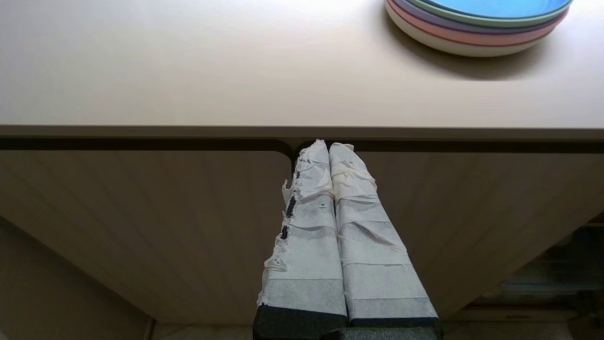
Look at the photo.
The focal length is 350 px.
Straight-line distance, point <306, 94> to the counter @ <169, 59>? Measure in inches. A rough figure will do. Roughly 6 inches
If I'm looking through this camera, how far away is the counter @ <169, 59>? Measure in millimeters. Roughly 338 millimeters
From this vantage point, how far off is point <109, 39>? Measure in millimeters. Roughly 358 millimeters
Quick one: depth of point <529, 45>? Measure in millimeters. Roughly 320 millimeters
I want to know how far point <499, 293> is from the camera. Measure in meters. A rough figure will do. Roughly 0.82 meters
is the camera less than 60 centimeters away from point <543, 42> Yes
